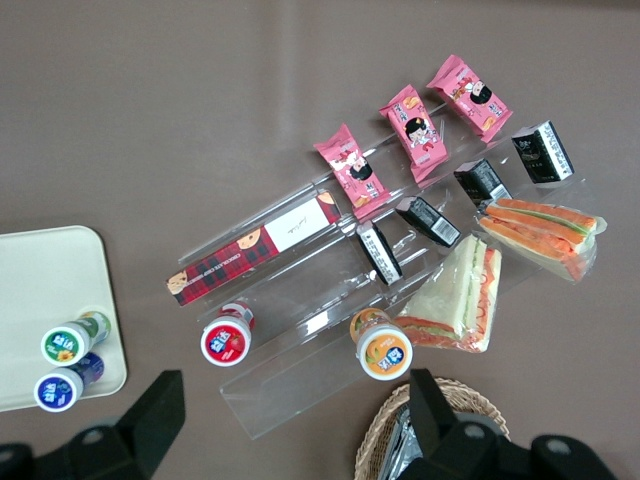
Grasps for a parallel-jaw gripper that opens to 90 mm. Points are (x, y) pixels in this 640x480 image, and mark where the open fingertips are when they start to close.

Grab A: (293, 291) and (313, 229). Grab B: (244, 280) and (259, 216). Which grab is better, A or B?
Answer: B

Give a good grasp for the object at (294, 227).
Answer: [[244, 223], [267, 266]]

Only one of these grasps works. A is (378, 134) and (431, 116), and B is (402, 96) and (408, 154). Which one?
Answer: A

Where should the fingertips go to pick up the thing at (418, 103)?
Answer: [[389, 155], [432, 116]]

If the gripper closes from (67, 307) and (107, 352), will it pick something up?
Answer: Yes

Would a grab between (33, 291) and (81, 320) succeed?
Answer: No

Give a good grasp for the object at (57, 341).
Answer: [[60, 316], [92, 359]]

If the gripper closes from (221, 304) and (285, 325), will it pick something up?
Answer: No

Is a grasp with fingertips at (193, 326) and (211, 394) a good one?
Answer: No

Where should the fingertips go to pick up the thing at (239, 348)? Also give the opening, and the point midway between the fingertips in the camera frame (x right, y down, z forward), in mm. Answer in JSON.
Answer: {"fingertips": [[200, 320], [258, 346]], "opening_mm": 76, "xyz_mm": [-114, 113, 465]}

